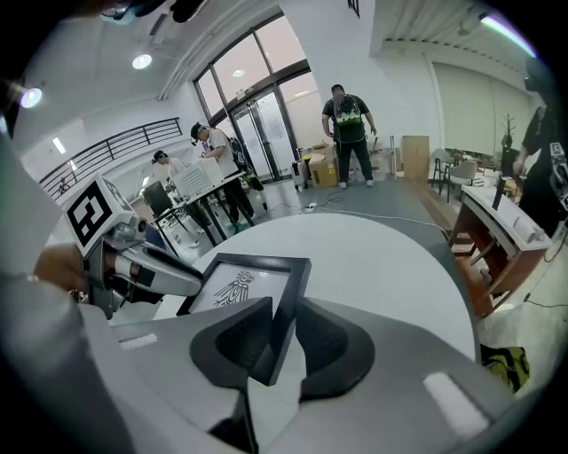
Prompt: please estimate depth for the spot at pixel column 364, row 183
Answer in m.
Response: 2.03

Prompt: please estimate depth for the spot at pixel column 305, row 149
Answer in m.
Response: 2.83

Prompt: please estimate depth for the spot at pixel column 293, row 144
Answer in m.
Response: 3.04

